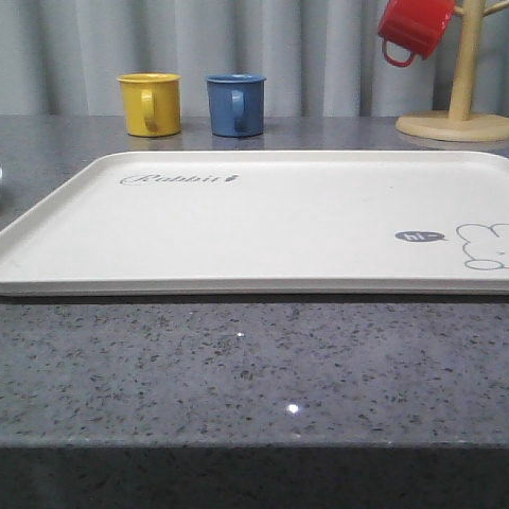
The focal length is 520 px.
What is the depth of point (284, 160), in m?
0.506
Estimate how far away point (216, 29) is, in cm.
73.4
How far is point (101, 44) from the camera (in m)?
0.734
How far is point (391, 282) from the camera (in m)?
0.263
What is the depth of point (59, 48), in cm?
80.7
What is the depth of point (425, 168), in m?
0.501
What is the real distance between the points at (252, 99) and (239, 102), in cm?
2.7
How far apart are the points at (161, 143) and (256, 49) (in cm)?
26.2
